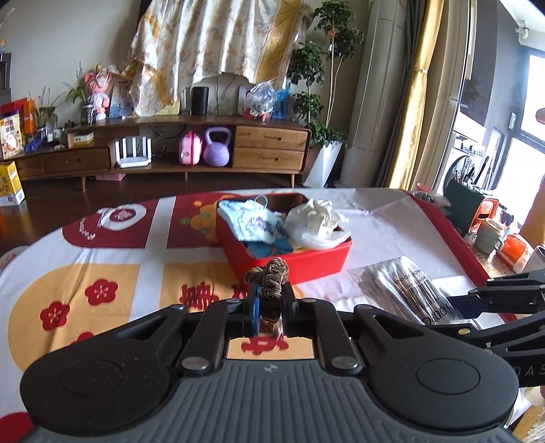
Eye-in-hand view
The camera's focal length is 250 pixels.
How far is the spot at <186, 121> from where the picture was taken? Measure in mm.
1449 millimeters

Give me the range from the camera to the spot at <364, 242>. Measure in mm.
509 millimeters

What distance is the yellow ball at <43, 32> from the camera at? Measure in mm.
not visible

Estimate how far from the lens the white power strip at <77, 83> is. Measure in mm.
no white power strip in this image

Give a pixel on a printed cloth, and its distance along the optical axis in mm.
<252, 223>, 383 millimeters

